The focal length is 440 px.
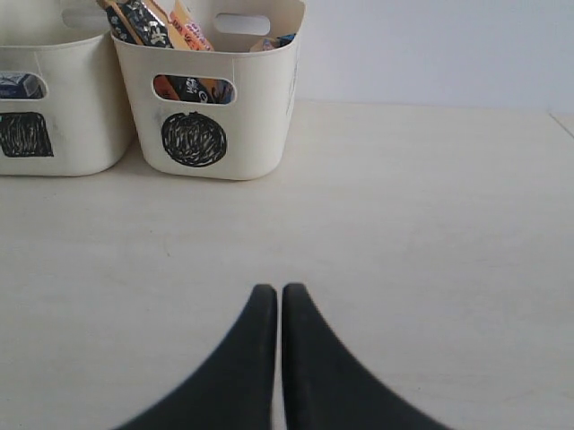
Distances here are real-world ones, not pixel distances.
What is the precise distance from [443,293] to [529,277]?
0.081 meters

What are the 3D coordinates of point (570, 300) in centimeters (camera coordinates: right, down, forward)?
(23.0, 8.4, 35.9)

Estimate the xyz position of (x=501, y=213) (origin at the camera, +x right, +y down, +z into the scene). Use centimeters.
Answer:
(21.9, 1.8, 45.1)

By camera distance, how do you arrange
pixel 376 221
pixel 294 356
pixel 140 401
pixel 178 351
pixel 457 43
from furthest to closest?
1. pixel 457 43
2. pixel 376 221
3. pixel 178 351
4. pixel 140 401
5. pixel 294 356

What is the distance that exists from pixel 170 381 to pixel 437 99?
0.537 meters

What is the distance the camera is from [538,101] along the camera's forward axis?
2.107 ft

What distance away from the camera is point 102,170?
0.497 meters

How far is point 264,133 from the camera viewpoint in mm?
450

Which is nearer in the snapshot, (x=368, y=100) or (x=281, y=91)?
(x=281, y=91)

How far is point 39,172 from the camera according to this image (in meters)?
0.487

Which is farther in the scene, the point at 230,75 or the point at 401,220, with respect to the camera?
the point at 401,220

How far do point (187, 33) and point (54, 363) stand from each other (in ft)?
1.166

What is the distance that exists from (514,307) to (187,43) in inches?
16.09

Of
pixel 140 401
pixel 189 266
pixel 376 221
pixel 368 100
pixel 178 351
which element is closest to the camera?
pixel 140 401

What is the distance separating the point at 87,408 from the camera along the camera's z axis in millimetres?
275

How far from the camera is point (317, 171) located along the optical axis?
20.01 inches

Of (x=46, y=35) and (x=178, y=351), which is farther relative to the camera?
(x=46, y=35)

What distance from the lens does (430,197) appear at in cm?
47.1

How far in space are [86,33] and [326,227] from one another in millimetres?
453

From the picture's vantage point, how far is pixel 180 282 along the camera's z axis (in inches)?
14.25

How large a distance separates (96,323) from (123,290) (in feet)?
0.111

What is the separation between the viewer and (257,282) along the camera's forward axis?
365mm

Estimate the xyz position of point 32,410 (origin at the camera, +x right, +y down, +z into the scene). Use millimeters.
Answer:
(-155, 132, 273)
